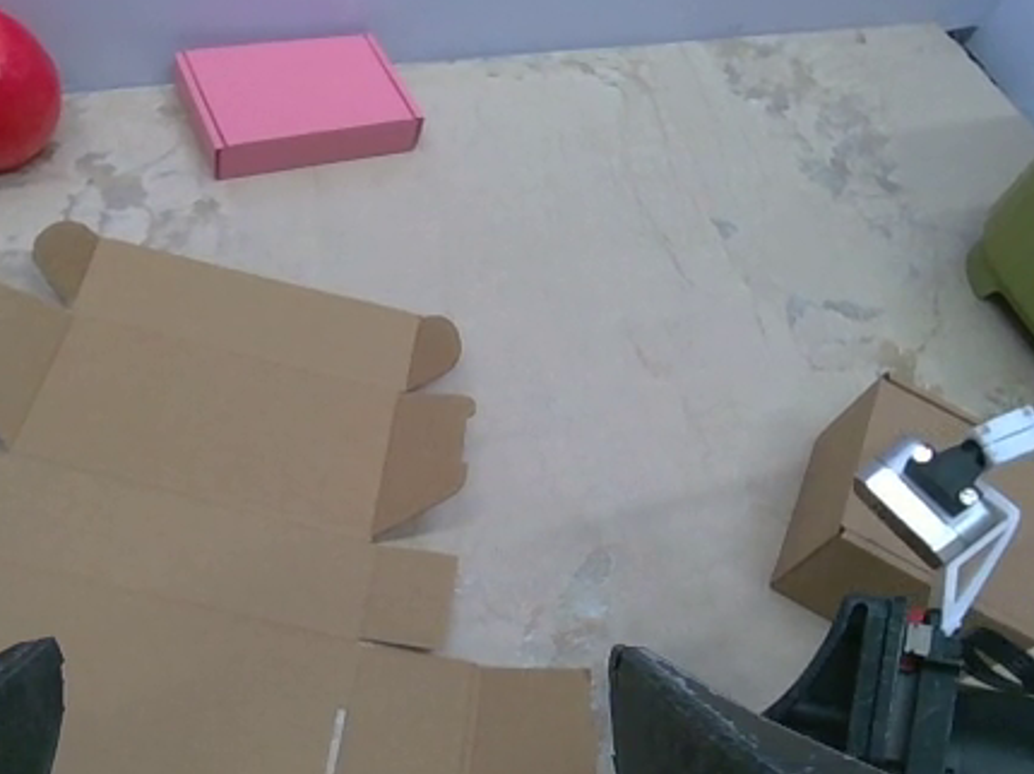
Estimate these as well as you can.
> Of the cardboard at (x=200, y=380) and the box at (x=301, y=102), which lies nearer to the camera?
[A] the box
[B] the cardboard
[B]
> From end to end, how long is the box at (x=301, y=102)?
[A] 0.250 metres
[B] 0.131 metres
[B]
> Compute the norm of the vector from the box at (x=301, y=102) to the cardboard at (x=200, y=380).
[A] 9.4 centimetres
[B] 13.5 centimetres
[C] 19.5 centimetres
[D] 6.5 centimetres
[C]
